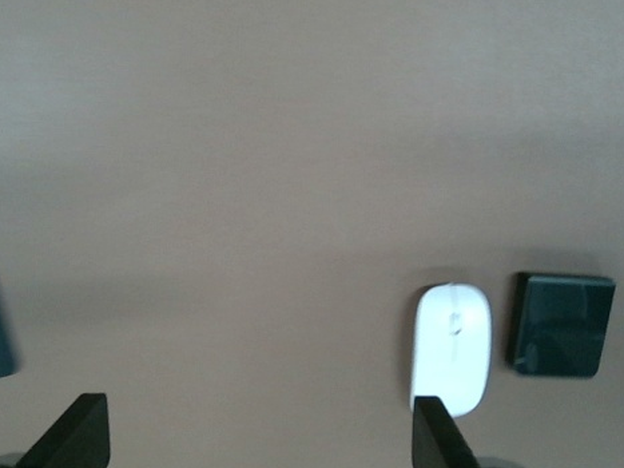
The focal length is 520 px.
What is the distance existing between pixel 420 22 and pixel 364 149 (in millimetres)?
97

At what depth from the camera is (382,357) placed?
42.2cm

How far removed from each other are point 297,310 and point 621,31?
31.7 centimetres

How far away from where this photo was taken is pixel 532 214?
406 millimetres

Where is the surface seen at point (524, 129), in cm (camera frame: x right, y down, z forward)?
(15.9, -7.9, 39.2)

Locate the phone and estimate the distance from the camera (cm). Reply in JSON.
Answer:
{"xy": [563, 324], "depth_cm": 41.4}

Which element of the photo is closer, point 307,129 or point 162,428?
point 307,129

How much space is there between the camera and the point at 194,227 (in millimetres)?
387

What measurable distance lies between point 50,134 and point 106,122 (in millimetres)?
42

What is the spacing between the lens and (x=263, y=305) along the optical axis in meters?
0.405

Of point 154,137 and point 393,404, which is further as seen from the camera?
point 393,404

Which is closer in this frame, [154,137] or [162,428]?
[154,137]

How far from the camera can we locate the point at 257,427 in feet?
1.400

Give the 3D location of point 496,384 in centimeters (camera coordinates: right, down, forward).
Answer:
(15.2, 12.5, 43.5)

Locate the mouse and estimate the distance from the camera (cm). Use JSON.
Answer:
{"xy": [449, 349], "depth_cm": 39.7}

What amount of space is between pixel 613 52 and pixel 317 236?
10.11 inches

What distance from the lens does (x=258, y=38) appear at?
36.2 cm

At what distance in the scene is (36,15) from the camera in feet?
1.137

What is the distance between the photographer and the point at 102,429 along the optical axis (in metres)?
0.147
